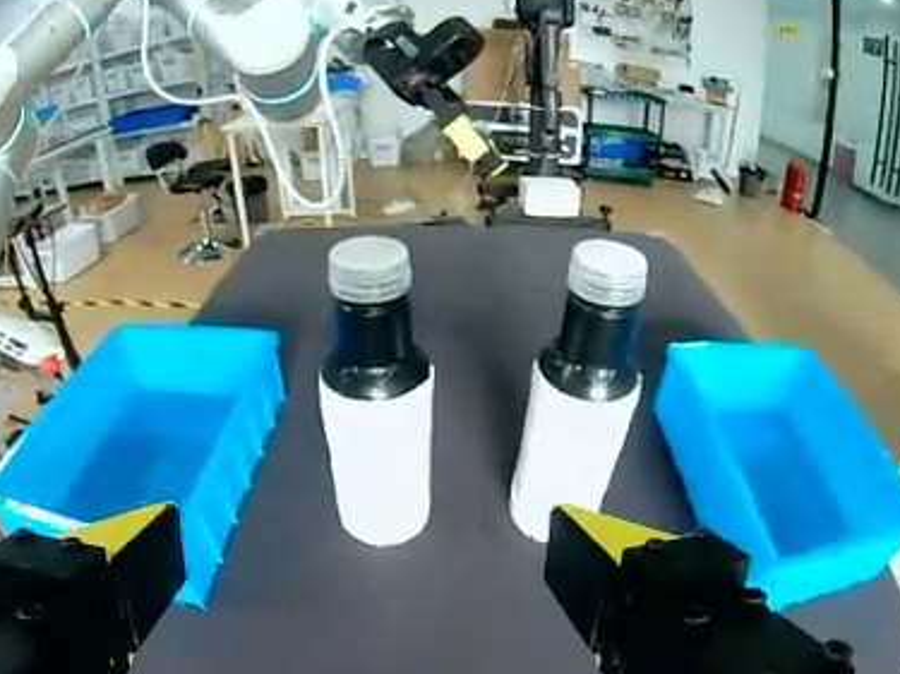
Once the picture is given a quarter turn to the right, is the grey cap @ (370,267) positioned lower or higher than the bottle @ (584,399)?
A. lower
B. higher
B
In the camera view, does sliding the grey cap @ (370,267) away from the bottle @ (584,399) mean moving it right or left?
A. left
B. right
A
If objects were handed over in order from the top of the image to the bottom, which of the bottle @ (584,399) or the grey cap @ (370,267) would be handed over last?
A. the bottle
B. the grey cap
A
